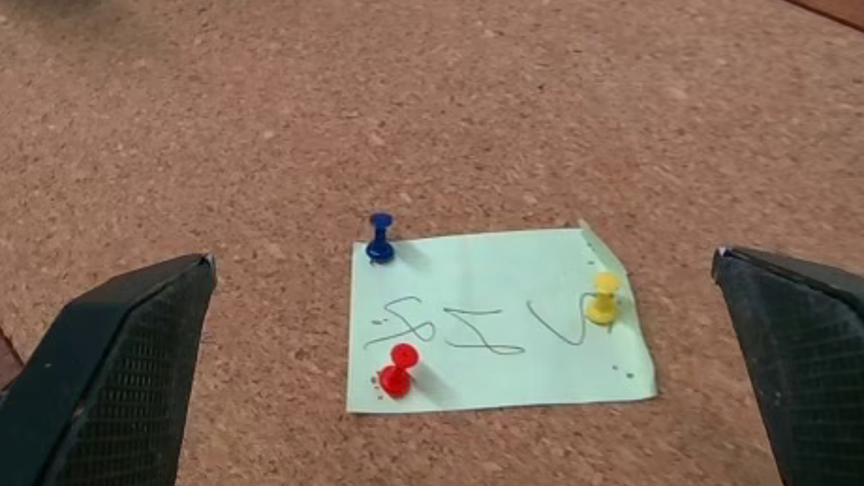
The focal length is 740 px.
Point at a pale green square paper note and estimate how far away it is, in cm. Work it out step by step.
Position in the image: (487, 306)
Opposite edges: (351, 326), (636, 310)
Size in pixels = √((636 - 351)² + (326 - 310)²) = 285 px
Real size ≈ 7.2 cm
Depth = focal length · real size / size in pixels = 740 · 7.2 / 285 = 18.7 cm
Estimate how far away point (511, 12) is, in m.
0.264
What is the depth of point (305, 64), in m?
0.258
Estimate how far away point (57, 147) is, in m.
0.246
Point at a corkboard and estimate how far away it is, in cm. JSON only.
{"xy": [337, 29], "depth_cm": 26.8}
